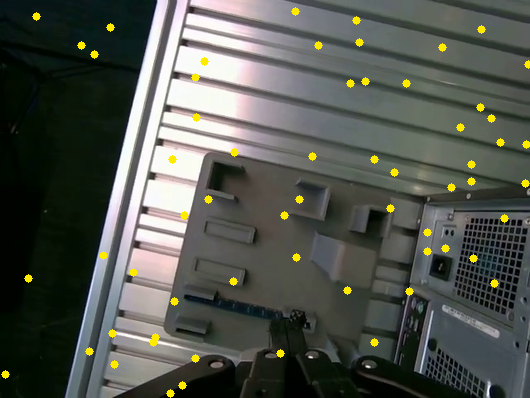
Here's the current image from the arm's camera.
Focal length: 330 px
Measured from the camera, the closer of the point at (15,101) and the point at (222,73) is the point at (222,73).
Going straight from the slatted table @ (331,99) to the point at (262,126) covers 0.09 metres.
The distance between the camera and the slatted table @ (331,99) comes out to 0.38 metres.
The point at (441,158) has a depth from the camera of 0.38 metres.
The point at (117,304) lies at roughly 0.37 metres from the camera.
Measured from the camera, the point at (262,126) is 0.38 metres away.
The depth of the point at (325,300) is 0.37 metres.
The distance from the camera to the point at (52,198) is 1.15 metres.
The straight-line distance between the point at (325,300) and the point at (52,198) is 1.14 metres.
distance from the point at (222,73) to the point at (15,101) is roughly 1.15 metres
